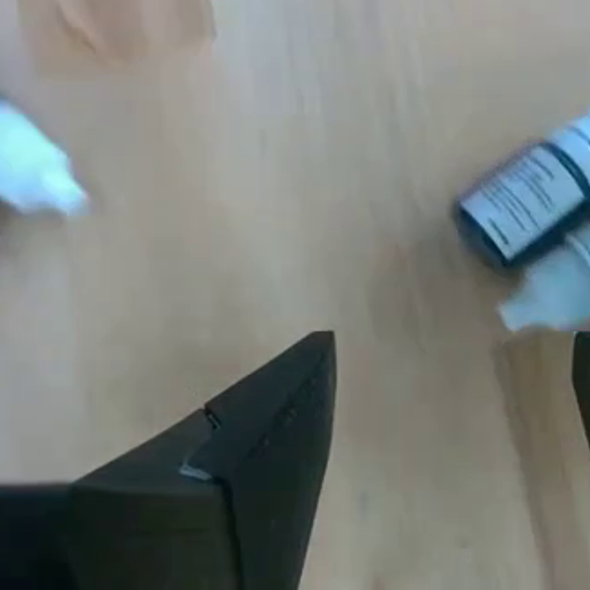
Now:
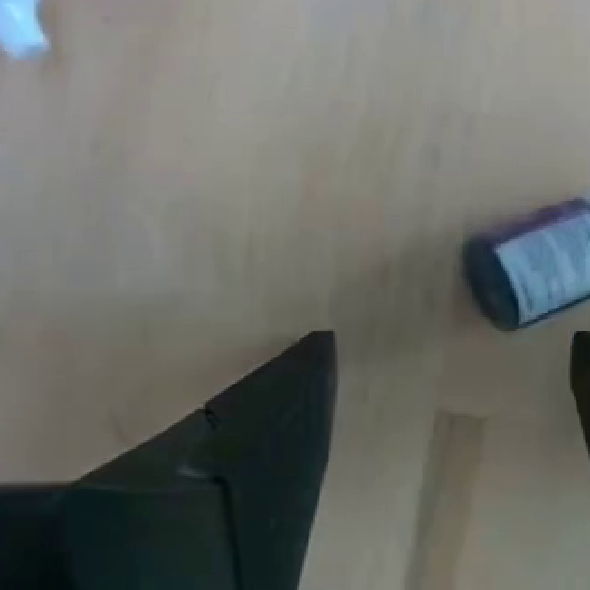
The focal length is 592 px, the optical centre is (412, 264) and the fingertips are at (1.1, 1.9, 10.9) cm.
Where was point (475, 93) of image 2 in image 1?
[406, 66]
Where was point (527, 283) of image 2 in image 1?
[500, 227]
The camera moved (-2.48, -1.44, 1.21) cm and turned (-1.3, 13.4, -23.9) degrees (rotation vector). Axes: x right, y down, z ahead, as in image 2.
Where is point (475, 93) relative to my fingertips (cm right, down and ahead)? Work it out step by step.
In image 1: (406, 66)
Lens distortion: small
Without the rotation = (406, 66) rotated by (1.3, -13.4, 23.9) degrees = (355, 35)
Parallax in x = 355 - 475 = -120 px
Pixels from centre = 355 - 412 = -57 px
Depth = (focal length * move right - pixels from centre * move ahead) / parallax = (592 * (-2.48) - (-57) * 1.21) / (-120) = (-1468.16 - (-68.97)) / (-120) = -1399.19 / (-120) = 11.7 cm
Right of the camera = (x - centre x) * depth / focal length = (475 - 412) * 11.7 / 592 = 1.2 cm
Down from the camera = (y - centre y) * depth / focal length = (93 - 264) * 11.7 / 592 = -3.4 cm
Offset = (right, down, depth) - fingertips = (1.2, -3.4, 11.7) - (1.1, 1.9, 10.9) = (0.1, -5.3, 0.8) cm
Between the fingers? no
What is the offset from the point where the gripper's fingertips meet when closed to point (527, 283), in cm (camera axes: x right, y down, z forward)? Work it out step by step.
In image 1: (500, 227)
Lens distortion: small
Without the rotation = (500, 227) rotated by (1.3, -13.4, 23.9) degrees = (375, 224)
Parallax in x = 375 - 527 = -152 px
Pixels from centre = 375 - 412 = -37 px
Depth = (focal length * move right - pixels from centre * move ahead) / parallax = (592 * (-2.48) - (-37) * 1.21) / (-152) = (-1468.16 - (-44.77)) / (-152) = -1423.39 / (-152) = 9.4 cm
Right of the camera = (x - centre x) * depth / focal length = (527 - 412) * 9.4 / 592 = 1.8 cm
Down from the camera = (y - centre y) * depth / focal length = (283 - 264) * 9.4 / 592 = 0.3 cm
Offset = (right, down, depth) - fingertips = (1.8, 0.3, 9.4) - (1.1, 1.9, 10.9) = (0.7, -1.6, -1.5) cm
Between the fingers? no
